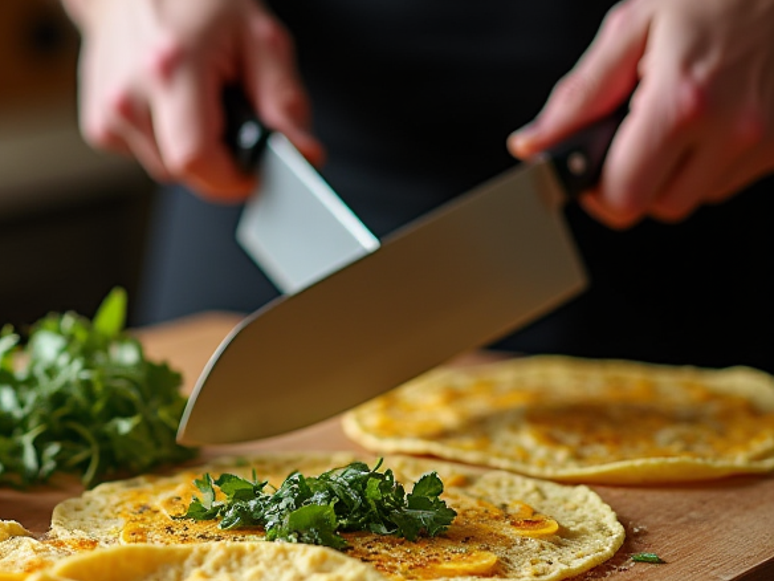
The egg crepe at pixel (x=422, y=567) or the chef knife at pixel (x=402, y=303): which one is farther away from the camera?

the chef knife

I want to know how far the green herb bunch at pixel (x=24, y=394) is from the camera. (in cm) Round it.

96 centimetres

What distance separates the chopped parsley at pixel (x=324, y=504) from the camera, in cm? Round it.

84 centimetres

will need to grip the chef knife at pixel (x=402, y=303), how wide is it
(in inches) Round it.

2 inches

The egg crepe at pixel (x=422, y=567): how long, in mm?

171 millimetres

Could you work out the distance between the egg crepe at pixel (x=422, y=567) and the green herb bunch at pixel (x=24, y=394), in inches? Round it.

7 inches

